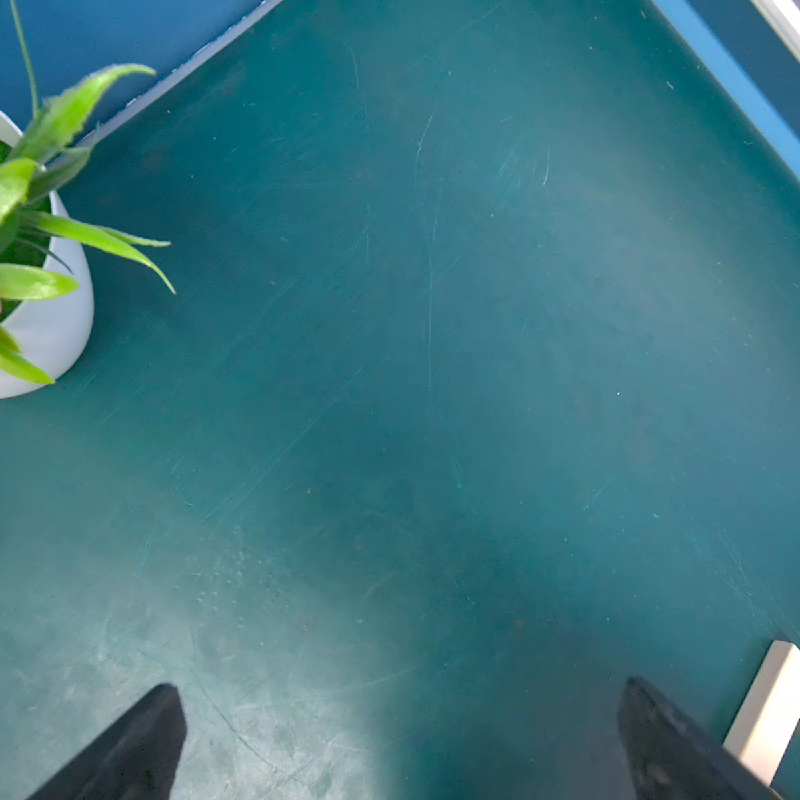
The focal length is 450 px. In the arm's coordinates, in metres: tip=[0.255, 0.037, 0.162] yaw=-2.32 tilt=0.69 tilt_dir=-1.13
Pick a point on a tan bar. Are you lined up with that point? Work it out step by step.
Tan bar: at (771, 707)
Where the gripper would land if lowered straight down: (319, 563)
Error right in the image ≈ 0.285 m
Error up in the image ≈ -0.093 m
Image right, in the arm's axes = (cos(yaw), sin(yaw)) = (cos(-2.32), sin(-2.32)) = (-0.681, -0.732)
Image up, in the arm's axes = (-sin(yaw), cos(yaw)) = (0.732, -0.681)
Move = error right × image right + error up × image up = 0.285 × (-0.681, -0.732) + (-0.093) × (0.732, -0.681) = (-0.262, -0.145) m
Goal = tip + move = (0.255, 0.037) + (-0.262, -0.145) = (-0.007, -0.108) m
Length of the move = √((-0.262)² + (-0.145)²) = 0.299 m
Lined up (within 0.02 m)? 0.299 ≥ 0.02, so no
